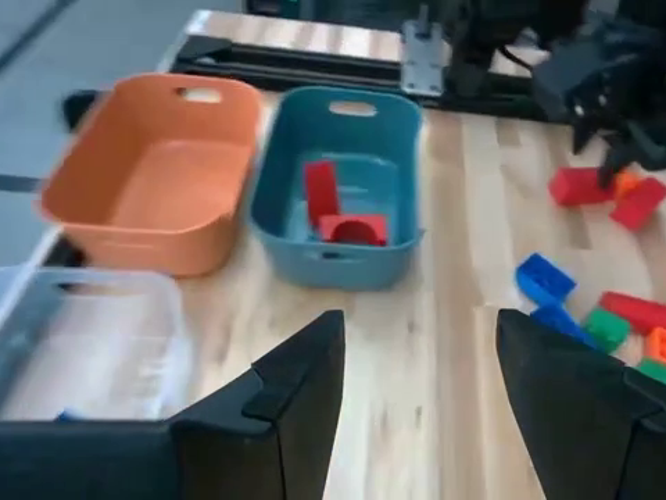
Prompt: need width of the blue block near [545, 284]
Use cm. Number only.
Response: 4.8

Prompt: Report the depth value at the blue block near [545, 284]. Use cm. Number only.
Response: 40.9

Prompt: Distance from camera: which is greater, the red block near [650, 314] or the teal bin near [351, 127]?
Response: teal bin

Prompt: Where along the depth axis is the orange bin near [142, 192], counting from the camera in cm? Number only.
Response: 45.5

